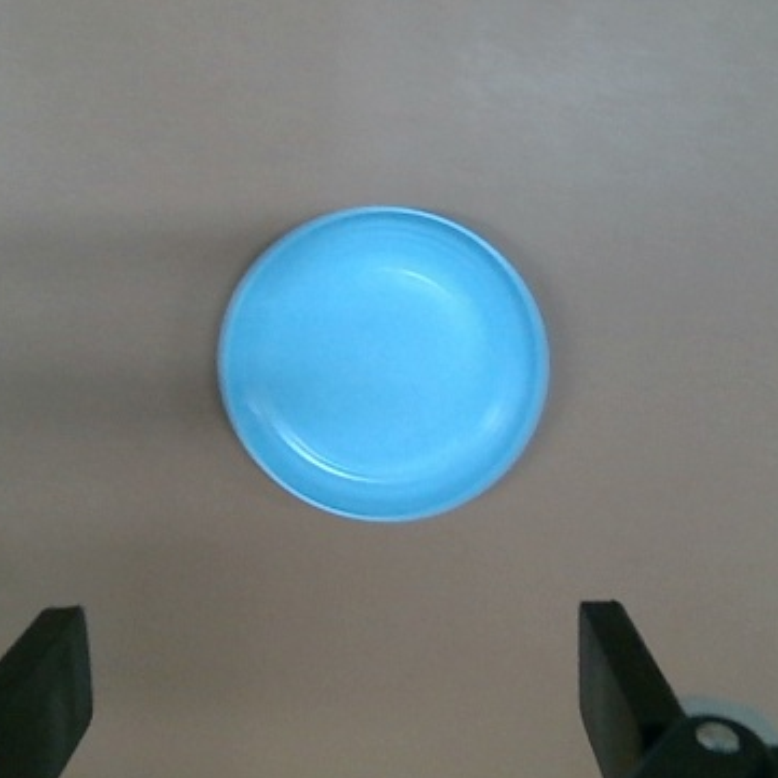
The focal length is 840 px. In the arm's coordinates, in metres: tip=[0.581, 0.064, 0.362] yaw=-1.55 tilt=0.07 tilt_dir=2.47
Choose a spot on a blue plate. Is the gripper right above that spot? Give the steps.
Blue plate: pixel (382, 350)
Where the gripper would land: (393, 308)
Offset right in the image ≈ -0.007 m
Offset up in the image ≈ -0.026 m
Image right, in the arm's axes = (cos(yaw), sin(yaw)) = (cos(-1.55), sin(-1.55)) = (0.021, -1.000)
Image up, in the arm's axes = (-sin(yaw), cos(yaw)) = (1.000, 0.021)
Move = offset right × image right + offset up × image up = -0.007 × (0.021, -1.000) + (-0.026) × (1.000, 0.021) = (-0.026, 0.006) m
Goal = tip + move = (0.581, 0.064) + (-0.026, 0.006) = (0.555, 0.070) m
Distance to move = √((-0.026)² + 0.006²) = 0.027 m
Lined up (within 0.02 m)? 0.027 ≥ 0.02, so no
